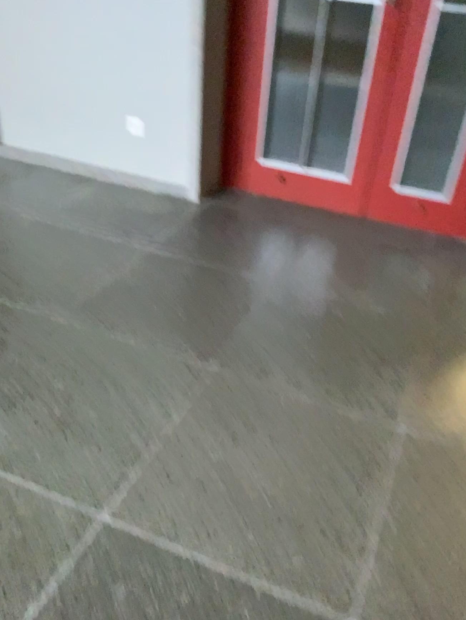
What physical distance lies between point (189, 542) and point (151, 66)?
2.47 m

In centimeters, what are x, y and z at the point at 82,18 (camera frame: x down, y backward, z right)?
(-156, -304, -80)

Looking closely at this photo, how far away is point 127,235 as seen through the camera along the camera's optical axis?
2862 millimetres

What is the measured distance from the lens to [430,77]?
2.76 meters

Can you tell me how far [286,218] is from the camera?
10.3 feet

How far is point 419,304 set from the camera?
248cm

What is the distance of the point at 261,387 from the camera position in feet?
6.45

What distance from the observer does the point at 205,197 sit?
3.31 metres

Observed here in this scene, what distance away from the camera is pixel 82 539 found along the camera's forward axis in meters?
1.44

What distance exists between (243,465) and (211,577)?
37 cm

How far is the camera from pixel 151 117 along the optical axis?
10.4ft

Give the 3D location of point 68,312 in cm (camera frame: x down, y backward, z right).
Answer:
(1, -227, -65)

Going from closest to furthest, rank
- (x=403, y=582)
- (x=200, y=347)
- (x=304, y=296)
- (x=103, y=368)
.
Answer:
(x=403, y=582) → (x=103, y=368) → (x=200, y=347) → (x=304, y=296)

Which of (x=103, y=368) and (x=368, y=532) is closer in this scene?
(x=368, y=532)

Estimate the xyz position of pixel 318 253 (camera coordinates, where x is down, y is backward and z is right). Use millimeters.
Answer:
(-281, -2826, 424)

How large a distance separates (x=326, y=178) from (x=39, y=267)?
1.63 m

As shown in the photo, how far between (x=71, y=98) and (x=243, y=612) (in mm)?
2942

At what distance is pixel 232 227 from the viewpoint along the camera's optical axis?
9.90 feet

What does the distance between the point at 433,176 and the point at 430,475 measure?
1.83 metres

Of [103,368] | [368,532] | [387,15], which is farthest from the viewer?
[387,15]

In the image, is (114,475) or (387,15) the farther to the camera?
(387,15)

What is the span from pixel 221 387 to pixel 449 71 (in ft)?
6.37

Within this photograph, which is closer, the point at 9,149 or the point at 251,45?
the point at 251,45
